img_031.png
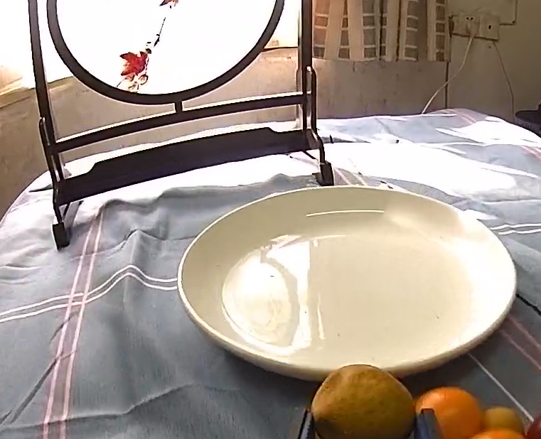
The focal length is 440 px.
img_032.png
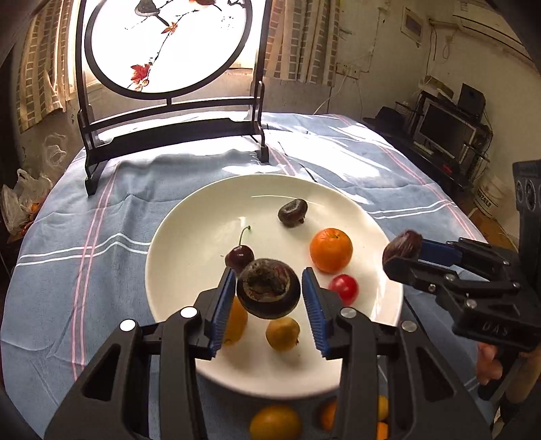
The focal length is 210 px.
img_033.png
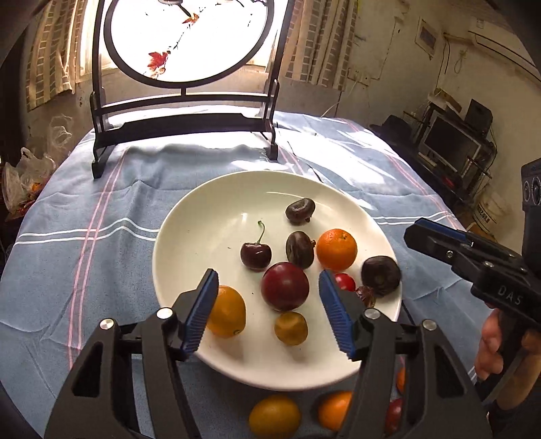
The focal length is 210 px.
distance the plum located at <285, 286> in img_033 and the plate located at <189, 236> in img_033 Roughly 11.2 centimetres in a straight line.
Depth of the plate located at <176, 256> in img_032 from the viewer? Maybe 19.2 centimetres.
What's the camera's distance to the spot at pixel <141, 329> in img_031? Approximately 29.9 centimetres.
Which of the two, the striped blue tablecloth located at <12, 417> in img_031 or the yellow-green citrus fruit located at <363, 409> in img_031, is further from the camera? The striped blue tablecloth lies farther out.
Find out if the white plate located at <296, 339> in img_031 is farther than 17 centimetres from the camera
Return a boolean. true
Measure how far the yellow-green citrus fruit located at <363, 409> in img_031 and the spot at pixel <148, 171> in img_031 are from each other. 50.5 centimetres
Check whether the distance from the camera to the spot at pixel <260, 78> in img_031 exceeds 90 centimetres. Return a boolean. true
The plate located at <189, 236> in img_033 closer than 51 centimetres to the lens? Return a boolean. true
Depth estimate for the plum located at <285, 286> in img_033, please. Looks like 15.8 centimetres.
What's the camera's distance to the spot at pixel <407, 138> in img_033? 100.8 centimetres or so.
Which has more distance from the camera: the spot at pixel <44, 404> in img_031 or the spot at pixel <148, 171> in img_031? That's the spot at pixel <148, 171> in img_031.
